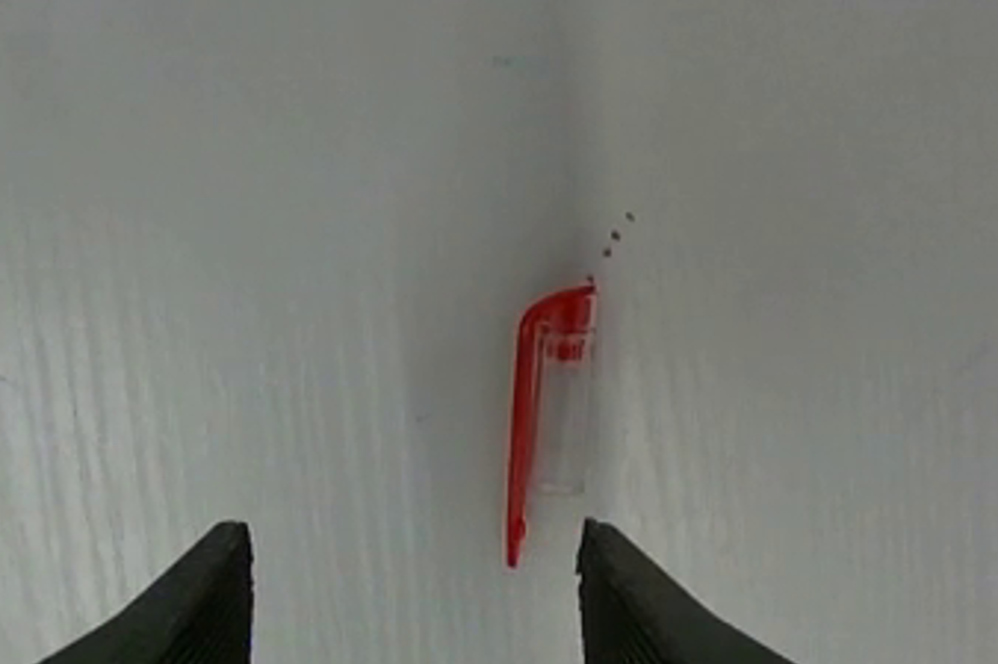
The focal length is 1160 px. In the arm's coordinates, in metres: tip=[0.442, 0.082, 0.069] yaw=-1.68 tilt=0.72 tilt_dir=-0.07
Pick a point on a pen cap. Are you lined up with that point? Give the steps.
Pen cap: at (550, 420)
Spot straight below the gripper: (423, 457)
Offset right in the picture ≈ 0.022 m
Offset up in the picture ≈ 0.007 m
Picture right, in the arm's axes = (cos(yaw), sin(yaw)) = (cos(-1.68), sin(-1.68)) = (-0.109, -0.994)
Picture up, in the arm's axes = (-sin(yaw), cos(yaw)) = (0.994, -0.109)
Move = offset right * picture right + offset up * picture up = 0.022 * (-0.109, -0.994) + 0.007 * (0.994, -0.109) = (0.005, -0.023) m
Target = tip + move = (0.442, 0.082) + (0.005, -0.023) = (0.447, 0.059) m
Distance to move = sqrt(0.005^2 + (-0.023)^2) = 0.024 m
Lined up (within 0.02 m)? 0.024 >= 0.02, so no
